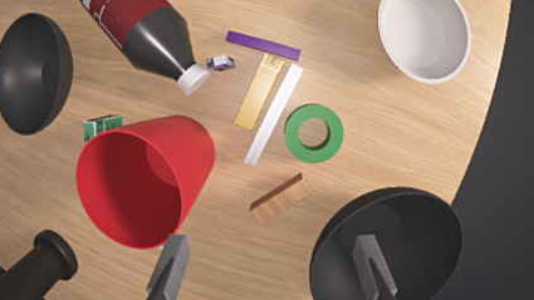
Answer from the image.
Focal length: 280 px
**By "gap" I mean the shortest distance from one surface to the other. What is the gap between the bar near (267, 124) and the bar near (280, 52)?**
5 millimetres

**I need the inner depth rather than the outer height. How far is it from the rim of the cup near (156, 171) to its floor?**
118 millimetres

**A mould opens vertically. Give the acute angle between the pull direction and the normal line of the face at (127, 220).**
89°

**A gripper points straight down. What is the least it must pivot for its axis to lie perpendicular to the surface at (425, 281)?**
72°

